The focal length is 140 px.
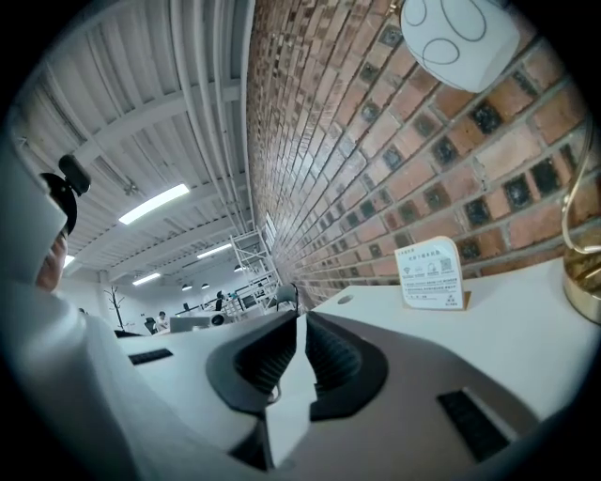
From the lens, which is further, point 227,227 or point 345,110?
point 227,227

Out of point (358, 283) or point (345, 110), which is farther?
point (358, 283)

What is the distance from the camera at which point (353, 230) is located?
46.9cm

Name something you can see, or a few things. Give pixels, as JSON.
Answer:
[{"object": "card stand", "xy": [433, 274]}]

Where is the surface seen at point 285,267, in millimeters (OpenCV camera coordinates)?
(-213, 403, 1916)

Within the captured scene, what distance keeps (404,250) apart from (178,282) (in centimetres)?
622.6

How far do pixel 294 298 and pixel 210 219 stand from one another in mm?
3401

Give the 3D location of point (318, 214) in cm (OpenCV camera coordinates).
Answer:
(8.4, -10.7, 63.9)

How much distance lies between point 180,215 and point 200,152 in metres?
1.736

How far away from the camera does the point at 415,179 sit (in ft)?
0.760

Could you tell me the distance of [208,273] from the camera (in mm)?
4487

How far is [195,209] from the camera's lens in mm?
2773

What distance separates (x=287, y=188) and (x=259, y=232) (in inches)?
86.30

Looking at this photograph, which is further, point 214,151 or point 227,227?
point 227,227

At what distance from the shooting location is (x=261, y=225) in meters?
2.535

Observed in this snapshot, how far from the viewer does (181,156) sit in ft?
4.983

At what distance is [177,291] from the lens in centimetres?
405.0

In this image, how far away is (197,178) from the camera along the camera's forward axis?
205.2 cm
